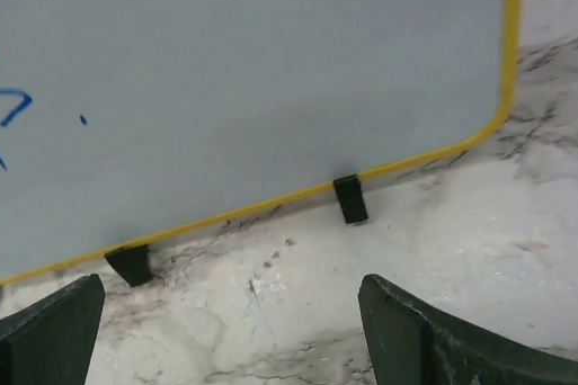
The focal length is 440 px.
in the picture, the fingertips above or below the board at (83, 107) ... Below.
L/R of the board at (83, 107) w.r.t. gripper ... Left.
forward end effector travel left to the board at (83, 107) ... 7.9 centimetres.
